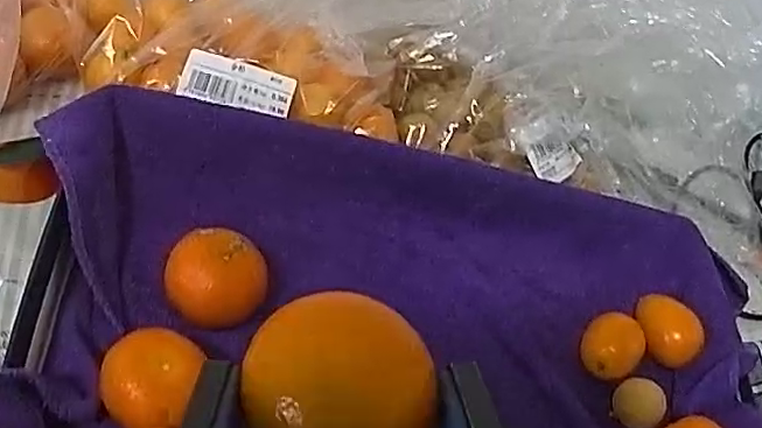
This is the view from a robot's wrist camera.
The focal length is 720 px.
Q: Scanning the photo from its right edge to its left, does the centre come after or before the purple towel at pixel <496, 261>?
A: after
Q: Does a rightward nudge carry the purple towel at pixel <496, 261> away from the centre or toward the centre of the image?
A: away from the centre
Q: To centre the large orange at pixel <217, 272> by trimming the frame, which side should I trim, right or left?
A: right
